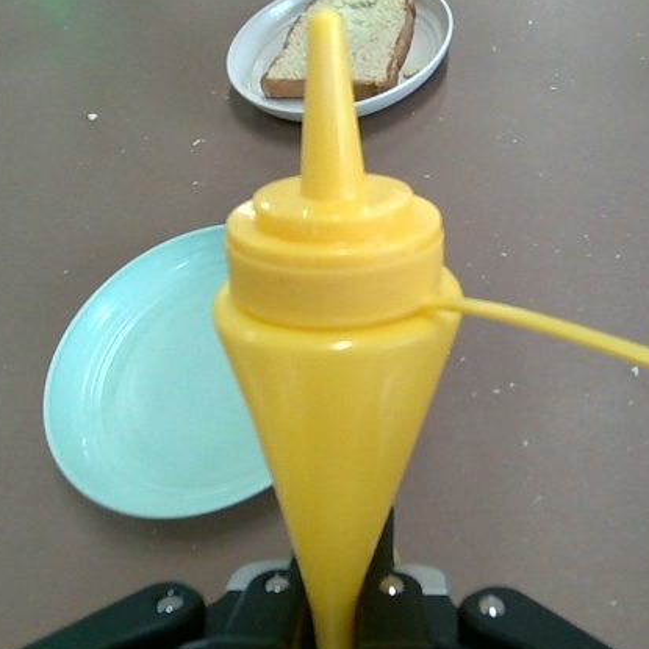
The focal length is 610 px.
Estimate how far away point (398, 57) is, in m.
0.502
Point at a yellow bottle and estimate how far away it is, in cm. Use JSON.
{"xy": [335, 346], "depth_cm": 8.5}
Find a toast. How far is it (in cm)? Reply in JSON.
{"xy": [377, 10], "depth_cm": 53.6}
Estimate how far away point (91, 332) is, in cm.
39.1
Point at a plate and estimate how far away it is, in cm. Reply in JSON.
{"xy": [150, 435], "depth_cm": 35.7}
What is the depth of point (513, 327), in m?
0.364
